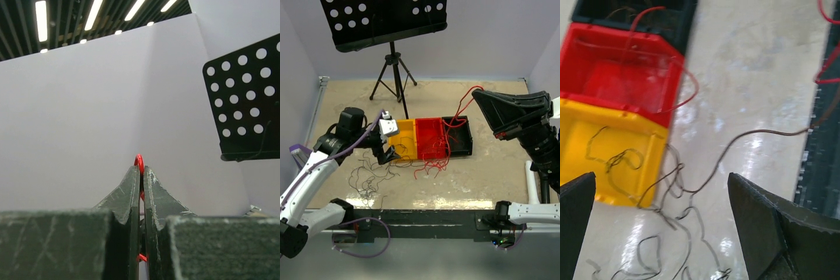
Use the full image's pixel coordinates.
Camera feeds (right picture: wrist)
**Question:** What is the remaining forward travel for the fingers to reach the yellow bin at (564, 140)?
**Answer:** 0.172 m

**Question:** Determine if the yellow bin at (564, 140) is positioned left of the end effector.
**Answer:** yes

